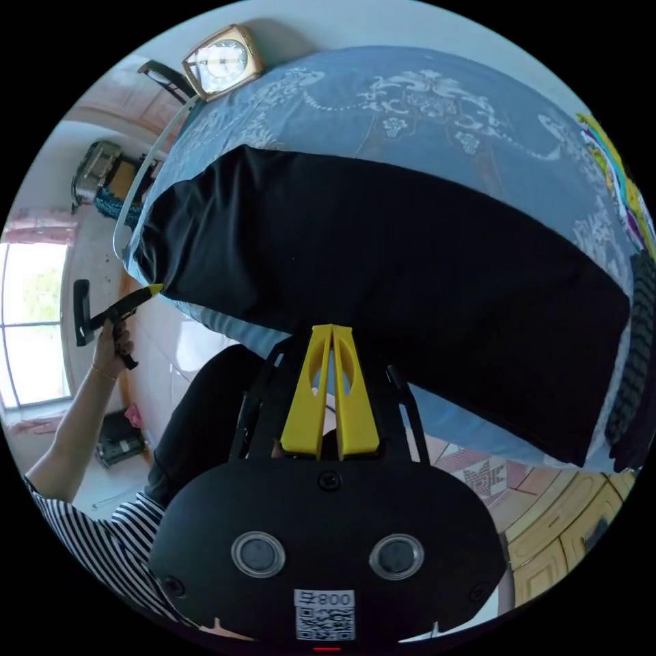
Is the distance from the camera to pixel (162, 275) smaller than the distance from the camera to pixel (242, 304)? Answer yes or no.
Answer: no
what is distance of pixel (369, 210) to the camera
A rough figure will do.
Answer: about 18 centimeters
So how far is pixel (254, 187) from pixel (354, 430)? A rough figure will do.
Answer: about 34 centimeters
How far away does pixel (200, 221) sit from the point where this was shot? A rough figure will do.
Answer: about 29 centimeters
